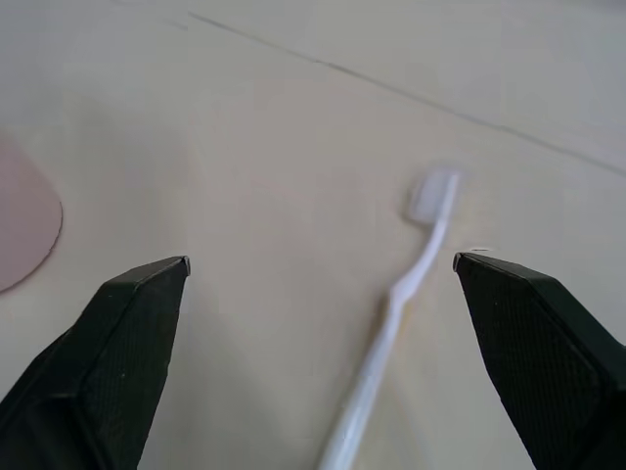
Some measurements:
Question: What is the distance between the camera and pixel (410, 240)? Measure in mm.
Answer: 205 mm.

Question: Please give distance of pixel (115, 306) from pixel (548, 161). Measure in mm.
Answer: 257 mm.

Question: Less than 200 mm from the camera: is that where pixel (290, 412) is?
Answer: Yes.

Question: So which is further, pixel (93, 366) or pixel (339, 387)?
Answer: Pixel (339, 387).

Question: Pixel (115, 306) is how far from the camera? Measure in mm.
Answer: 68 mm.

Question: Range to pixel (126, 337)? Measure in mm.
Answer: 66 mm.

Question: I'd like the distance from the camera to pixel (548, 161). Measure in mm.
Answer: 238 mm.

